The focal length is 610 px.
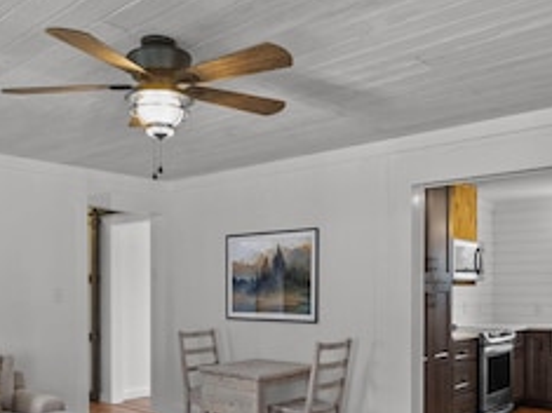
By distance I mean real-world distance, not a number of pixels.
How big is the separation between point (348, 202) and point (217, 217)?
149cm

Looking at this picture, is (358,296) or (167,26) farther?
(358,296)

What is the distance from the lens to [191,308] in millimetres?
5965

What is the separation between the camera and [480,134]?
4056 mm

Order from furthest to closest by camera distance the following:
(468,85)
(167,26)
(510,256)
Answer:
(510,256), (468,85), (167,26)

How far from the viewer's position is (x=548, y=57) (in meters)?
2.91

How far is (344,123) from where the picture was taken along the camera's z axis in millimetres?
4094

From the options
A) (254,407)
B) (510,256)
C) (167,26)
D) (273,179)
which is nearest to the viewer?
(167,26)

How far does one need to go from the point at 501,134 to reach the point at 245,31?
206 centimetres

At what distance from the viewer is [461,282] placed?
580cm

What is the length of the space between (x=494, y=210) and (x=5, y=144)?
18.3 ft

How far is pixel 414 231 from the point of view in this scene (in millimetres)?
4463

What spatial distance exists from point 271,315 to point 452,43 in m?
3.10

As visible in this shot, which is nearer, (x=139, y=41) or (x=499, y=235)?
(x=139, y=41)

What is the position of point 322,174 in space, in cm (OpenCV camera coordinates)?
(39, -22, 505)

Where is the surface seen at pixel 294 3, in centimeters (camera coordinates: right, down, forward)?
(8, -73, 242)

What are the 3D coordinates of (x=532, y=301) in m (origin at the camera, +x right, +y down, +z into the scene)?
(3.11, 1.18, 7.18)

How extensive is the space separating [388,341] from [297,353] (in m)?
0.93

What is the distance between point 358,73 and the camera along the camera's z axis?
3159 mm

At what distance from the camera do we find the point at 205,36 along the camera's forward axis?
268 centimetres

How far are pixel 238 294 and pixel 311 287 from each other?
0.85m

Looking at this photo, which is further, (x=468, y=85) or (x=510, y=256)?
(x=510, y=256)

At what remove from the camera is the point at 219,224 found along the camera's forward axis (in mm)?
5800
